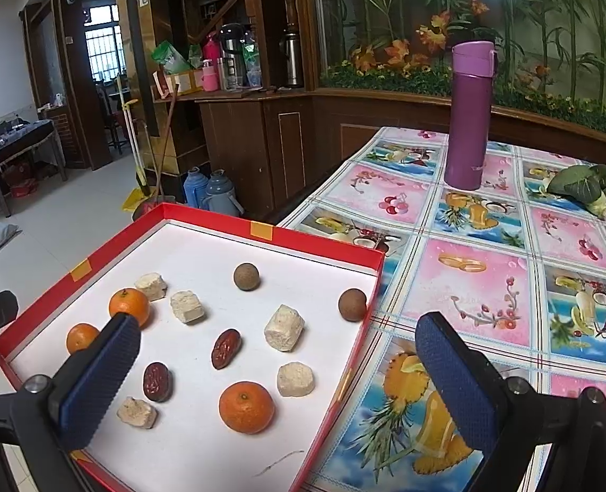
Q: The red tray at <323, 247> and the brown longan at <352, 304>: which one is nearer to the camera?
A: Should be the brown longan.
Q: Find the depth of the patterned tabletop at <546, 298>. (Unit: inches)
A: 10.3 inches.
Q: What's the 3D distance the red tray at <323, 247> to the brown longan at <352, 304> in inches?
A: It's about 2.9 inches.
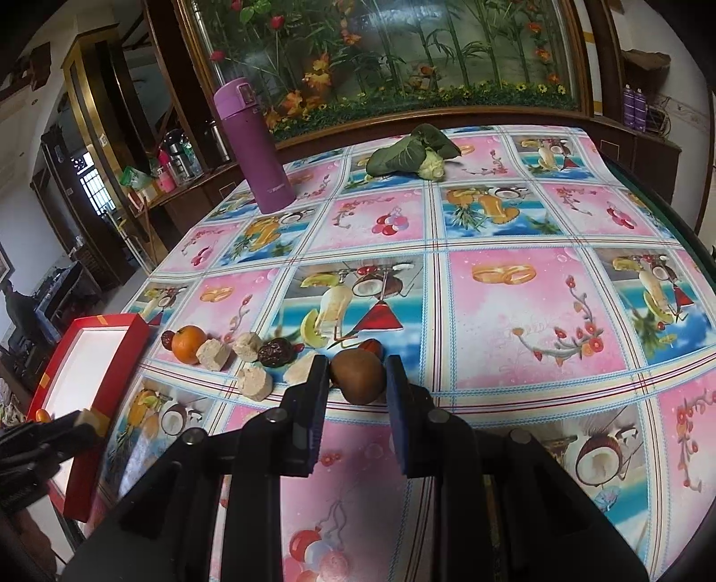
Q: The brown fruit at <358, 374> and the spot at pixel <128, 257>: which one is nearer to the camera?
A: Should be the brown fruit at <358, 374>.
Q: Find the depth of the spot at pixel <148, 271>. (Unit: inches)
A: 76.1 inches.
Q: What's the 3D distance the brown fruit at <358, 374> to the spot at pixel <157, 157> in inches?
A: It's about 89.5 inches.
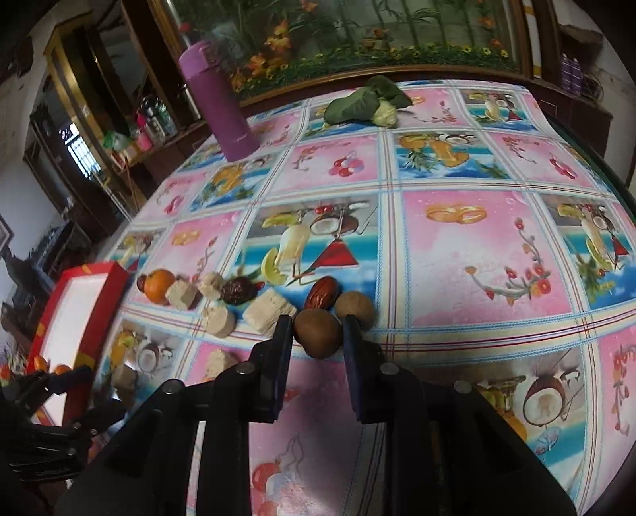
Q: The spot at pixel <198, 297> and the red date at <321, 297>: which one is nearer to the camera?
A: Should be the red date at <321, 297>.
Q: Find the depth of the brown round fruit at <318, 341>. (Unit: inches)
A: 4.4 inches.
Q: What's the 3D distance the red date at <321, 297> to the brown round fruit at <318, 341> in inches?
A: It's about 1.6 inches.
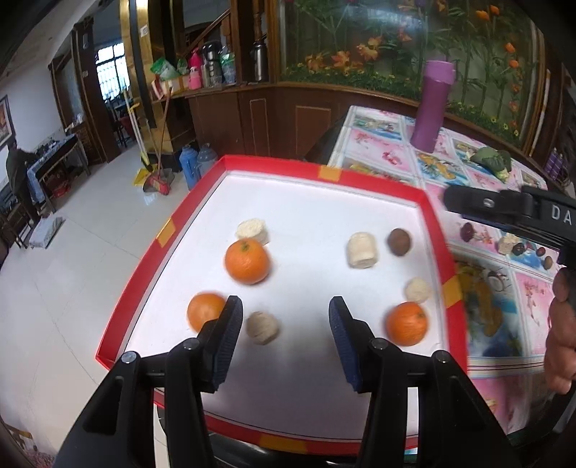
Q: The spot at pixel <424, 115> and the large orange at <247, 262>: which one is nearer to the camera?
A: Should be the large orange at <247, 262>.
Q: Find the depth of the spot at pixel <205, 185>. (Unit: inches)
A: 9.2 inches.
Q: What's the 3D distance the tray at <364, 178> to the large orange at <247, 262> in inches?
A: It's about 6.9 inches.
